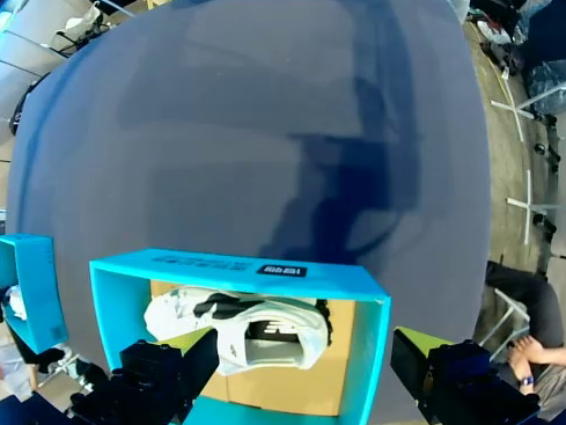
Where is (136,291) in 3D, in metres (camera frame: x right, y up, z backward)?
(-0.253, -0.124, -0.345)

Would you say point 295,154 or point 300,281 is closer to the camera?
point 300,281

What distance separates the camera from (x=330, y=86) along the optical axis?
0.356 meters

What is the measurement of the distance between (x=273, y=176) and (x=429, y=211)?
0.245m

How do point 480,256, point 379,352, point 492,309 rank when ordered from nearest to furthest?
1. point 379,352
2. point 480,256
3. point 492,309

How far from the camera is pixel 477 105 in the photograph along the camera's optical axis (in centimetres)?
31.7

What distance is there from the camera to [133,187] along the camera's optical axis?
0.402 meters

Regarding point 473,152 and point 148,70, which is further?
point 148,70

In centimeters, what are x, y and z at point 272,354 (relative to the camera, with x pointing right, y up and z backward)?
(-1.6, -17.6, -26.9)

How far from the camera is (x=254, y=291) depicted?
21.9 centimetres

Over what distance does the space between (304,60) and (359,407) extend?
521 mm

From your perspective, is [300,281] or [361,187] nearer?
[300,281]

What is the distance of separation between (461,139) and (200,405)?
2.201ft

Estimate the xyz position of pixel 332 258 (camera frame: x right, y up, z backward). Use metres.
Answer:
(0.072, -0.067, -0.346)

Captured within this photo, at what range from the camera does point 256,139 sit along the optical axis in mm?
369

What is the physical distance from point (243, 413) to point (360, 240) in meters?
0.374

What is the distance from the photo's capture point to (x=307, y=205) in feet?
1.163

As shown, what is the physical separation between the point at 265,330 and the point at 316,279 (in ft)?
0.410

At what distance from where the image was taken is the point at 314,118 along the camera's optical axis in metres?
0.358

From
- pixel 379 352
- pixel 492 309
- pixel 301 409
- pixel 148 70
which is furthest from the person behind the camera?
pixel 492 309

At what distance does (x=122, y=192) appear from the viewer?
16.02 inches

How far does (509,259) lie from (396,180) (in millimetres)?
1321

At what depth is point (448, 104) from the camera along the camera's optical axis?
12.84 inches
